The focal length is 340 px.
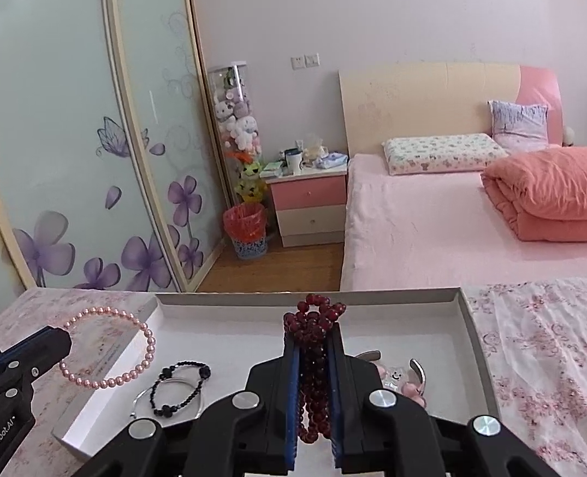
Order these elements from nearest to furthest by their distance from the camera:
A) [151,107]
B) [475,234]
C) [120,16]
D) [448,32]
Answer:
[475,234] → [120,16] → [151,107] → [448,32]

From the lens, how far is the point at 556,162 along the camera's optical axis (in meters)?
0.876

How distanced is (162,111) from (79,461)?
1754mm

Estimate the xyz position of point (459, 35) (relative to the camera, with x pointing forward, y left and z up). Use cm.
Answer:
(164.4, -101.4, 129.0)

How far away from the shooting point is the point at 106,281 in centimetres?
122.0

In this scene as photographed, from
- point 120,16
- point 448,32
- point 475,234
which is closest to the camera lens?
point 475,234

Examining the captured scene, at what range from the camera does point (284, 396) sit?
0.077m

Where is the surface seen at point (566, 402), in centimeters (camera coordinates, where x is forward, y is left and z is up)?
(16.9, -20.6, -12.4)

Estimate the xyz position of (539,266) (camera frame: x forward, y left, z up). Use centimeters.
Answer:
(78.8, -71.3, -7.7)

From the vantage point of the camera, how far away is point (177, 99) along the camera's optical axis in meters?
1.767

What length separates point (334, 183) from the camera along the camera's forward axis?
1869 millimetres

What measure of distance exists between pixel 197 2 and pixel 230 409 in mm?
2505

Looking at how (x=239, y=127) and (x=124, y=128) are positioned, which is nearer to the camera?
(x=124, y=128)

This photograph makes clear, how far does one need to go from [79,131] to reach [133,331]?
1.154 metres

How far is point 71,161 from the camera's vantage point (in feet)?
3.490

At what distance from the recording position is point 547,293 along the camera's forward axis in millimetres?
285

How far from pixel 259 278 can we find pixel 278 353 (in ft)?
5.154

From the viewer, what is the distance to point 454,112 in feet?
5.902

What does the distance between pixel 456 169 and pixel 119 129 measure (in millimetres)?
1626

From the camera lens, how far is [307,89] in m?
2.003

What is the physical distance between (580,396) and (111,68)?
1.751m

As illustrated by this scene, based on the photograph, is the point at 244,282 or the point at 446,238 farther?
the point at 244,282

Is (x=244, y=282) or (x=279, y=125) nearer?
(x=244, y=282)
